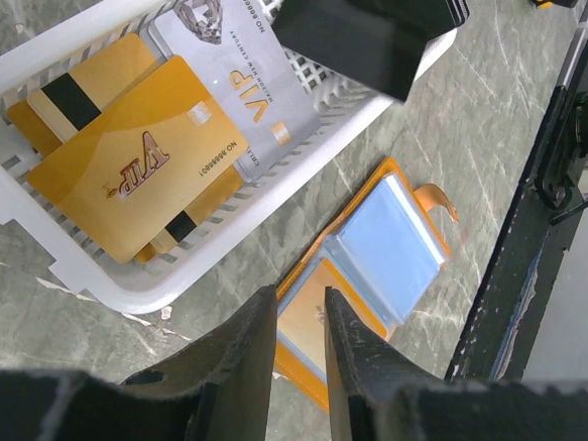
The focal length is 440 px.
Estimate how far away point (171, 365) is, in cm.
8.1
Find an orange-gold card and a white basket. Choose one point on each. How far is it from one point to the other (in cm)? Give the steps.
Orange-gold card: pixel (127, 174), depth ≈ 19.2 cm
White basket: pixel (135, 288), depth ≈ 18.6 cm
Gap in the image plane ≈ 5.0 cm
Depth gap = 19.2 − 18.6 = 0.6 cm
Total distance = √(gap in the image plane² + depth gap²) = √(5.0² + 0.6²) = 5.0 cm
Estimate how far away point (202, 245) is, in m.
0.196
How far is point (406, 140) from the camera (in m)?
0.324
